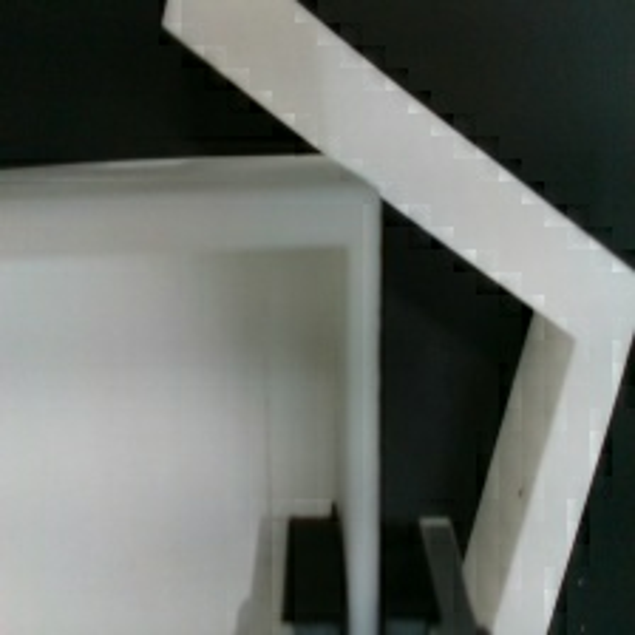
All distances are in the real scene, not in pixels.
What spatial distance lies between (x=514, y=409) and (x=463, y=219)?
6.2cm

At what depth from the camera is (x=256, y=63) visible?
14.2cm

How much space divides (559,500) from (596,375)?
2.8 cm

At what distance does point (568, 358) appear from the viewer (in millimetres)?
159

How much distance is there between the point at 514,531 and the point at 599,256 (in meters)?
0.063

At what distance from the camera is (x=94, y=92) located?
168 millimetres

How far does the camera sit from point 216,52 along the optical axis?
0.463 feet

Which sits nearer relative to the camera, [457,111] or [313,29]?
[313,29]

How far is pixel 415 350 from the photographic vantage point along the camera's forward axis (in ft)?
0.608

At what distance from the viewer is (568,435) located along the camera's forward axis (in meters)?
0.161

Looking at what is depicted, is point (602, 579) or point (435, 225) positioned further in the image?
point (602, 579)

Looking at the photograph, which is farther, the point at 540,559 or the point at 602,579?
the point at 602,579

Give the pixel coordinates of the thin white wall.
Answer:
[364, 341]

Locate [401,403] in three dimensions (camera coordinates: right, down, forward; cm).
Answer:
(3.3, 2.2, 18.8)

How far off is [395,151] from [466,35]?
0.050 m

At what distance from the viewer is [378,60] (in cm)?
17.1

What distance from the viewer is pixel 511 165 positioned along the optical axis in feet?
0.587

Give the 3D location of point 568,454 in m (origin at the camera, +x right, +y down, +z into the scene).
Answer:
(0.089, 0.029, 0.162)
